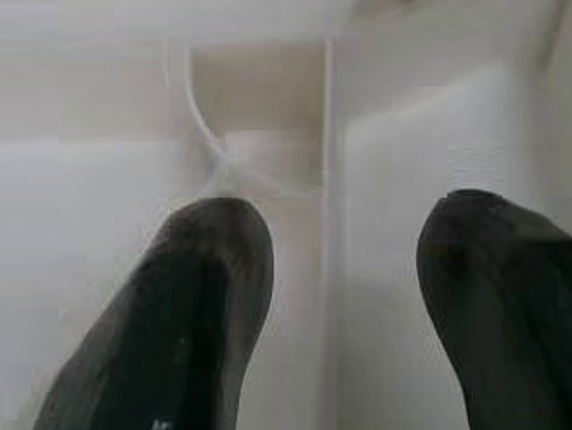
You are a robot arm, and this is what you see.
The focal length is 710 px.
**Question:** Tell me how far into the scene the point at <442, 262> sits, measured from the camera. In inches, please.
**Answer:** Approximately 3.5 in.

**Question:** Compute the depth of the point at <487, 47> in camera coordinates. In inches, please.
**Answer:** Approximately 5.9 in.

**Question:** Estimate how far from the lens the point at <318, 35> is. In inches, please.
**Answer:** Approximately 6.1 in.

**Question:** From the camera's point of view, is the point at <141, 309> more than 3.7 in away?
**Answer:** Nope.

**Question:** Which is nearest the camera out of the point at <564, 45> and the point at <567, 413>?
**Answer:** The point at <567, 413>.

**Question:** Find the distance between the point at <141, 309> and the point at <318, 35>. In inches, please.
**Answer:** Approximately 4.0 in.

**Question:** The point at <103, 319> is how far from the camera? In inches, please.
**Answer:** Approximately 2.8 in.

